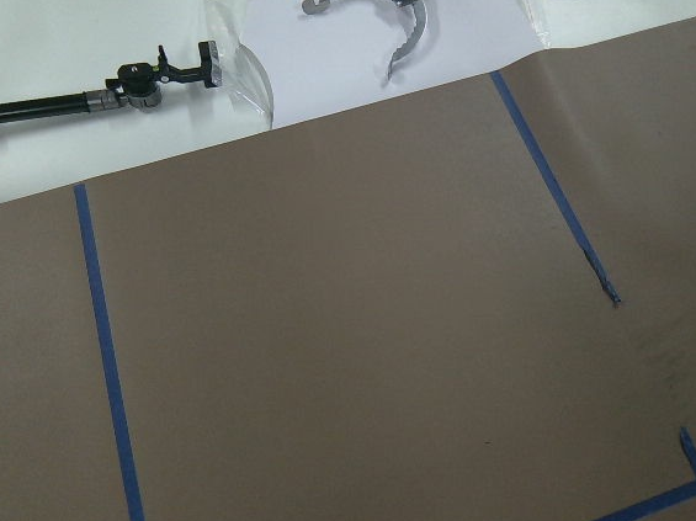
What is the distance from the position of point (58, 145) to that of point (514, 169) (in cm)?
49.1

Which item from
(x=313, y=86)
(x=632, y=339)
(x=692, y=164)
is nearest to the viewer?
(x=632, y=339)

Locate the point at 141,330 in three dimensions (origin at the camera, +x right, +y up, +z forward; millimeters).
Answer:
(-167, -57, 467)

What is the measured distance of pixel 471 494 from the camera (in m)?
0.414

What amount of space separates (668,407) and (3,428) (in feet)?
1.676

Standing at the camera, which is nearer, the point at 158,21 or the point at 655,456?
the point at 655,456

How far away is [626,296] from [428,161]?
206 mm

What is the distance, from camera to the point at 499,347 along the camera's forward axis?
1.497 feet

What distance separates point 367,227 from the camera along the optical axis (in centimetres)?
50.0

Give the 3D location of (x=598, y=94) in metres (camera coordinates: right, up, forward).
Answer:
(0.242, 0.161, 0.551)

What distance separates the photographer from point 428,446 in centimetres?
42.8

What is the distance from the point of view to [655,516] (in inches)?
15.96

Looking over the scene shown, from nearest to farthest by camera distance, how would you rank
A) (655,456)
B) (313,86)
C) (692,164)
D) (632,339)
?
1. (655,456)
2. (632,339)
3. (692,164)
4. (313,86)

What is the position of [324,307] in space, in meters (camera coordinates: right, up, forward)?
(-0.019, -0.039, 0.472)

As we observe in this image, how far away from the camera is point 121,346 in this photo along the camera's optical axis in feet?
1.514

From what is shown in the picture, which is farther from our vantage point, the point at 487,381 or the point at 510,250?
the point at 510,250

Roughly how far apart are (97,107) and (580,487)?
61.1 centimetres

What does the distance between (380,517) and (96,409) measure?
23.0 centimetres

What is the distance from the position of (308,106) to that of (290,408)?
36.7 cm

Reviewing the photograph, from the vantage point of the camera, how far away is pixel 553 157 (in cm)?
52.5

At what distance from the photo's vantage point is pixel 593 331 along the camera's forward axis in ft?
1.510

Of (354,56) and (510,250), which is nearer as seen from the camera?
(510,250)

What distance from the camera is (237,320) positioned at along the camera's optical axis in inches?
18.45
